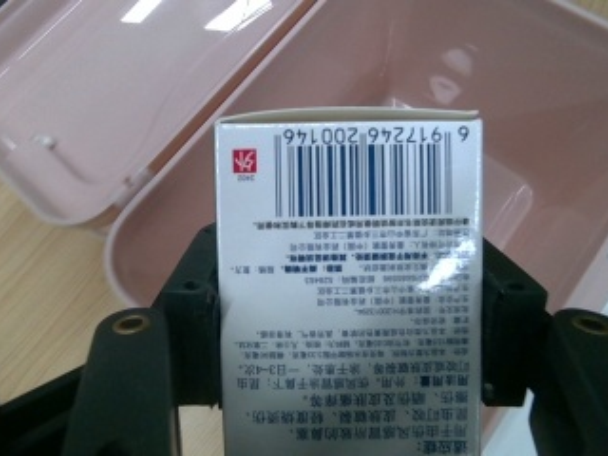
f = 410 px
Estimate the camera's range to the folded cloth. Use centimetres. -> not in the image
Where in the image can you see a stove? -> not visible
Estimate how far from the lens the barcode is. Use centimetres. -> approximately 8.1 cm
